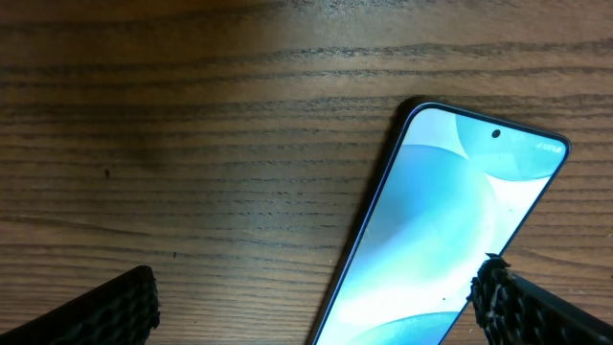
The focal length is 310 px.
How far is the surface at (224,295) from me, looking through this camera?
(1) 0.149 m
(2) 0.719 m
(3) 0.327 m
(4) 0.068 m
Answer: (1)
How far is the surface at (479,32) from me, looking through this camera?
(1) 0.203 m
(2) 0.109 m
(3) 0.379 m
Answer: (2)
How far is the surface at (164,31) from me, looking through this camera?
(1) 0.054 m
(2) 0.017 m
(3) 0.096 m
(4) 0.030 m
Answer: (3)
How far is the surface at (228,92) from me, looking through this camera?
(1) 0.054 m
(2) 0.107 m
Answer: (2)
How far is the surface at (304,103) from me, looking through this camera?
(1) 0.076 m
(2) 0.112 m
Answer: (2)
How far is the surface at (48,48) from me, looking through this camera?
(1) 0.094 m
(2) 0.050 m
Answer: (1)
